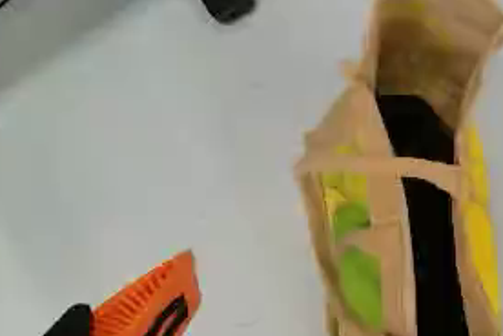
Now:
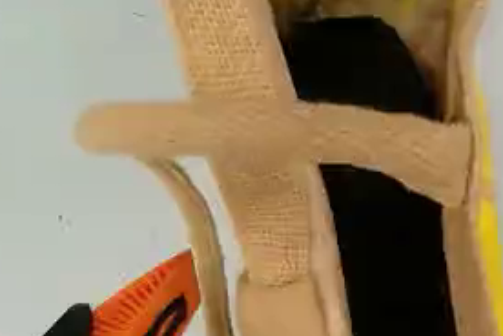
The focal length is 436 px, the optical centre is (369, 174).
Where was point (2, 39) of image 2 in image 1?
[173, 98]
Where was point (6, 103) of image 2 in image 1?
[172, 139]
